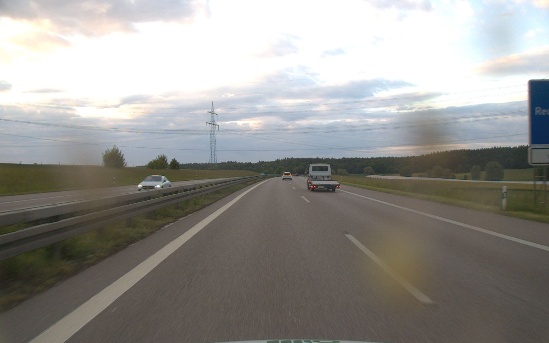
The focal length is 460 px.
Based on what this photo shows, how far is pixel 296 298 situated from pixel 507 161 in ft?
53.5

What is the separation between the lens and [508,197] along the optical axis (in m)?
18.5

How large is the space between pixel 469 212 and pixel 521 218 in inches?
113

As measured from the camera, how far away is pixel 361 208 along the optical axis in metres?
19.4

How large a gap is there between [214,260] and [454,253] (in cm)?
462

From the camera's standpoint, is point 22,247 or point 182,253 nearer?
point 22,247

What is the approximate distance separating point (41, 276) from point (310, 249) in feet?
15.8

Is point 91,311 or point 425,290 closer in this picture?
point 91,311

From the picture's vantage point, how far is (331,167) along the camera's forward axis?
39113mm

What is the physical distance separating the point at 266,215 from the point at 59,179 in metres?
41.4

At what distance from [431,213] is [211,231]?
951 centimetres

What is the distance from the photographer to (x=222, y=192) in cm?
3127

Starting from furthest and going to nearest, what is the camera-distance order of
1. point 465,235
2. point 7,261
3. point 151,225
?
point 151,225, point 465,235, point 7,261

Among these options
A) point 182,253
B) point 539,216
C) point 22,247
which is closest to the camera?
point 22,247

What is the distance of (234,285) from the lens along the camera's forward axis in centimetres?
625

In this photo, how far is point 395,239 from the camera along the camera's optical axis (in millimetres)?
10787

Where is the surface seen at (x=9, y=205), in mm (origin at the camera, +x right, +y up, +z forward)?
(-14584, -1909, 24958)

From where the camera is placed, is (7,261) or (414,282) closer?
(7,261)

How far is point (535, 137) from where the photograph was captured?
18325mm

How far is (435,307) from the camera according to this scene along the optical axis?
535 cm

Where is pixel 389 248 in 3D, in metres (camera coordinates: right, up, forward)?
(2.27, -1.56, 9.47)

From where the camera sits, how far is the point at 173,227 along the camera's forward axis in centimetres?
1250

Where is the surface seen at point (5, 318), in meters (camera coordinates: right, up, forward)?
(-2.85, -1.49, 4.82)
